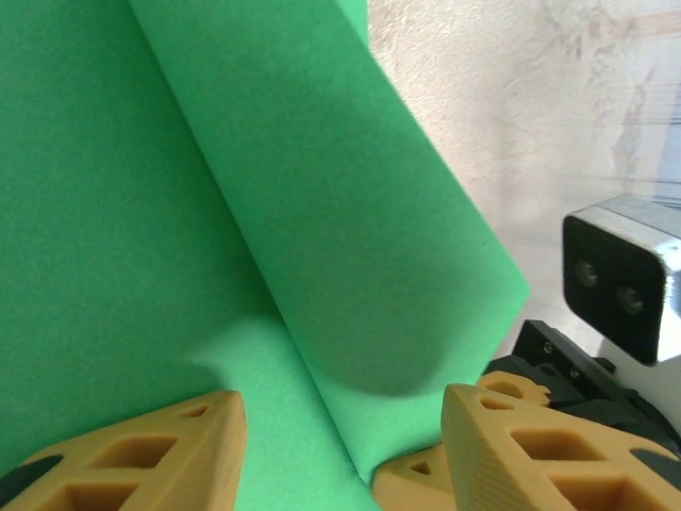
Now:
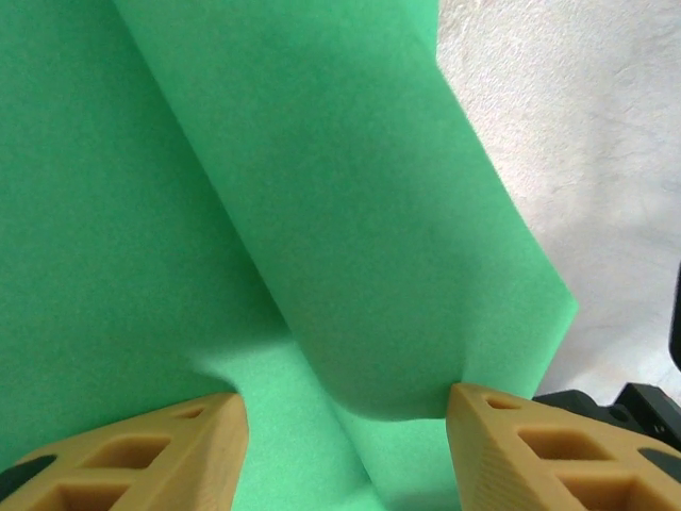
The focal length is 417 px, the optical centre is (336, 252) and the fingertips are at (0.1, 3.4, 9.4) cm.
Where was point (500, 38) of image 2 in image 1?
[421, 52]
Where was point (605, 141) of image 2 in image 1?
[504, 141]
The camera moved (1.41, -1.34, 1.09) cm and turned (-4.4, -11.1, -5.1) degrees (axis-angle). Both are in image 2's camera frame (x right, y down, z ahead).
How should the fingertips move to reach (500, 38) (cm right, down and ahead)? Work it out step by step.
Same point in image 1: (421, 52)
Lens distortion: small
Without the rotation = (421, 52) rotated by (4.4, 11.1, 5.1) degrees = (537, 9)
Parallax in x = 537 - 500 = 37 px
Pixels from centre = 537 - 336 = 201 px
Depth = (focal length * move right - pixels from centre * move ahead) / parallax = (417 * 1.41 - 201 * 1.09) / 37 = (587.97 - 219.09) / 37 = 368.88 / 37 = 10.0 cm
Right of the camera = (x - centre x) * depth / focal length = (500 - 336) * 10.0 / 417 = 3.9 cm
Down from the camera = (y - centre y) * depth / focal length = (38 - 252) * 10.0 / 417 = -5.1 cm
Offset = (right, down, depth) - fingertips = (3.9, -5.1, 10.0) - (0.1, 3.4, 9.4) = (3.8, -8.5, 0.6) cm
Between the fingers? no
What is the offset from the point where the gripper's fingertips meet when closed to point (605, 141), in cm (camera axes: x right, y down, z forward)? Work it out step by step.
Same point in image 1: (504, 141)
Lens distortion: small
Without the rotation = (504, 141) rotated by (4.4, 11.1, 5.1) degrees = (625, 113)
Parallax in y = 113 - 141 = -28 px
Pixels from centre = 113 - 252 = -139 px
Depth = (focal length * move down - pixels from centre * move ahead) / parallax = (417 * (-1.34) - (-139) * 1.09) / (-28) = (-558.78 - (-151.51)) / (-28) = -407.27 / (-28) = 14.5 cm
Right of the camera ~ 9.5 cm
Down from the camera ~ -3.9 cm
Offset = (right, down, depth) - fingertips = (9.5, -3.9, 14.5) - (0.1, 3.4, 9.4) = (9.4, -7.3, 5.1) cm
Between the fingers? no
